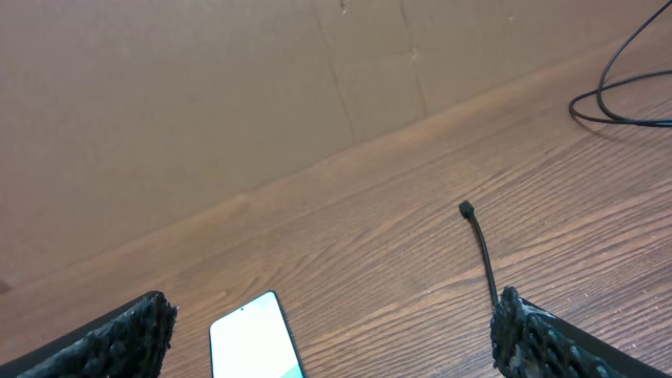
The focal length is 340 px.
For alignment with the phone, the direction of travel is left.
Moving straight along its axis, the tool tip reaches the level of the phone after 135 millimetres.
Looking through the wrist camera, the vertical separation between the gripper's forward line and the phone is 187 millimetres down.
